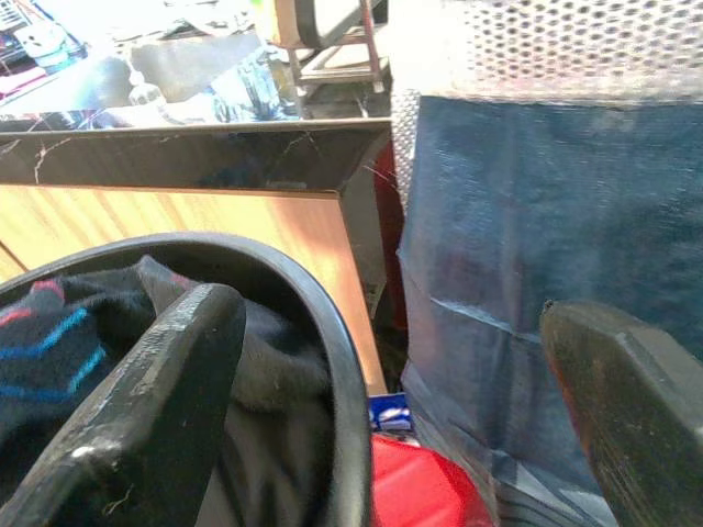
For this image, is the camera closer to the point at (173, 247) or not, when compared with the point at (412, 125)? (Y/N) Y
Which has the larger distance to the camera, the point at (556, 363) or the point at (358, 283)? The point at (358, 283), it's more distant.
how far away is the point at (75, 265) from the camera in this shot 25.4 centimeters from the camera.
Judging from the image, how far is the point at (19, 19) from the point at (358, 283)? It's about 112.6 centimeters.
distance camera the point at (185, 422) Looks like 6.7 centimeters.
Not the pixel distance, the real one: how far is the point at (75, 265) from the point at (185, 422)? I get 23.2 centimeters.
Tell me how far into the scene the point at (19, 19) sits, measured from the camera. Depth: 109.0 centimeters.
